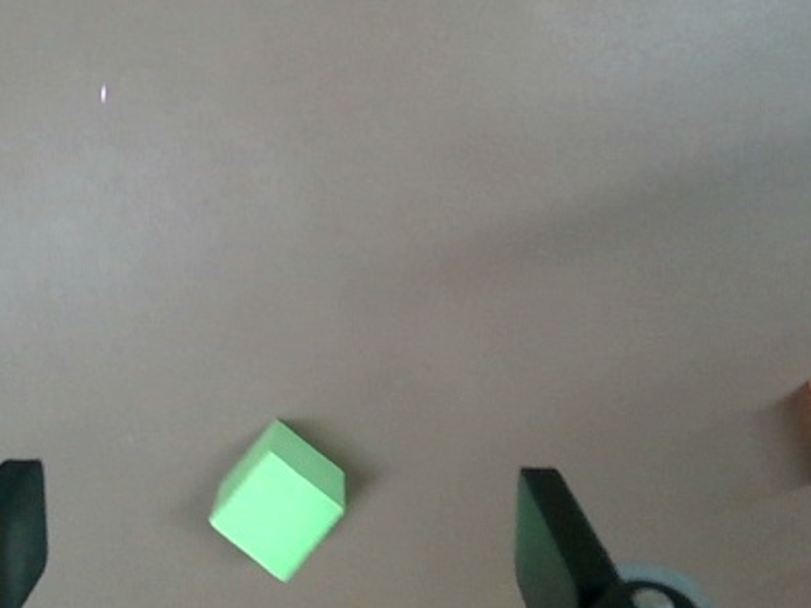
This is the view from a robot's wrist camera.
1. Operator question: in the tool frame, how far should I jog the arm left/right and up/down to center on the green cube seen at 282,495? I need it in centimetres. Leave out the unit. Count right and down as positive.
-2.2, 14.4
